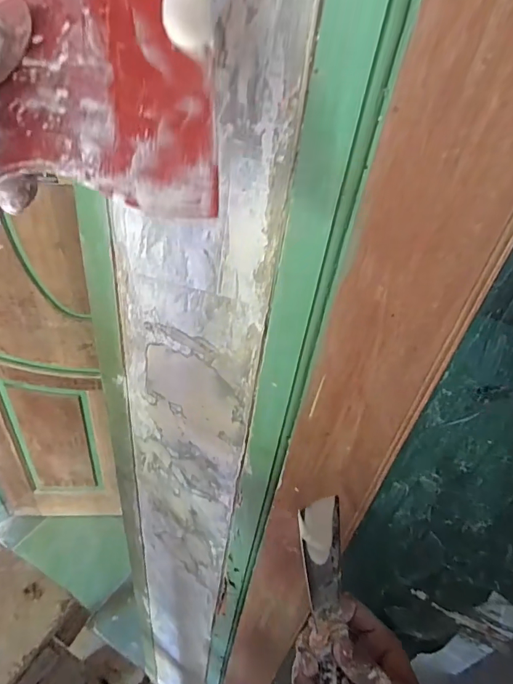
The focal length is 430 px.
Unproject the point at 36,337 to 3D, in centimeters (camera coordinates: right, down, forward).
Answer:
(-55.0, -0.8, 104.3)

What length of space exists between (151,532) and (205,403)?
34.3 centimetres

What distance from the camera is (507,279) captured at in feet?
0.723

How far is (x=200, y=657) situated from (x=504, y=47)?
3.189 feet

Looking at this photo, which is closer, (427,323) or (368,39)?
(368,39)

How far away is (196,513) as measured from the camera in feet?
1.644

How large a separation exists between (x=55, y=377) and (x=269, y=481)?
3.108 ft

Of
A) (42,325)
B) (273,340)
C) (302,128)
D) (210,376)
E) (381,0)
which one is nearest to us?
(381,0)

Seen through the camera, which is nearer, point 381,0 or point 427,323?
point 381,0

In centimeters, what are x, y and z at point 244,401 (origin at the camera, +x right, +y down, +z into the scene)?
(-1.1, 5.1, 35.7)

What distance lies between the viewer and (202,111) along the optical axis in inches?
6.80

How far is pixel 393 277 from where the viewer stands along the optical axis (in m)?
0.239

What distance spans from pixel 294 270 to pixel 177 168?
11.7 cm

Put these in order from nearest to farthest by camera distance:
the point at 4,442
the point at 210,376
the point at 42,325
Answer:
the point at 210,376, the point at 42,325, the point at 4,442

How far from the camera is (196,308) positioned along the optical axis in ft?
1.094

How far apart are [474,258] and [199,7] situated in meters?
0.158

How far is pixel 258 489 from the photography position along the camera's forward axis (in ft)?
1.338

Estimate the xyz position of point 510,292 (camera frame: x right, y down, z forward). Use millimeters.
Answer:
(124, -23, 222)

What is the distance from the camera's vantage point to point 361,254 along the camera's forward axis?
24.2cm

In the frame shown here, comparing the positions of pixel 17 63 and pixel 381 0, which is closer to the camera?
pixel 17 63

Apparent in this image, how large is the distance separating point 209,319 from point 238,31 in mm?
177

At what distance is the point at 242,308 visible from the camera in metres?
0.307

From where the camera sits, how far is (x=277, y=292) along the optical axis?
0.936 feet
